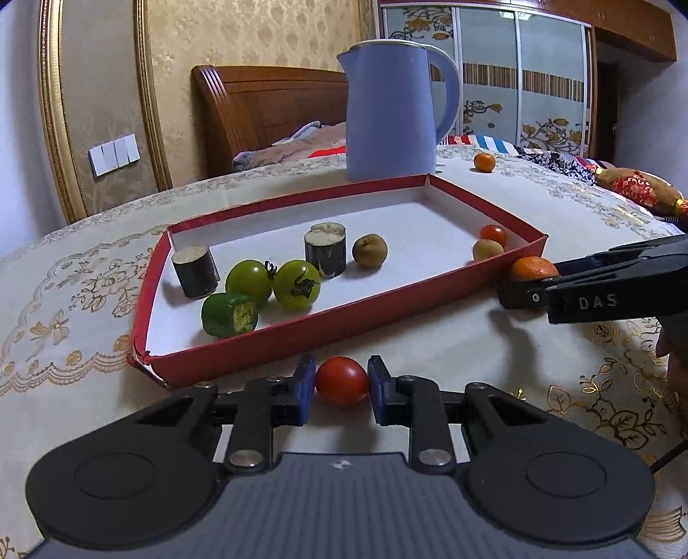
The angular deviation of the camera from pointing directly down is 57 degrees.
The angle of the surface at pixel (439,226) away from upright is 88 degrees.
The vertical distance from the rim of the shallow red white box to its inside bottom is 3.1 centimeters.
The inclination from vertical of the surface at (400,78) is 3 degrees.
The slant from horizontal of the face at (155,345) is 64 degrees.
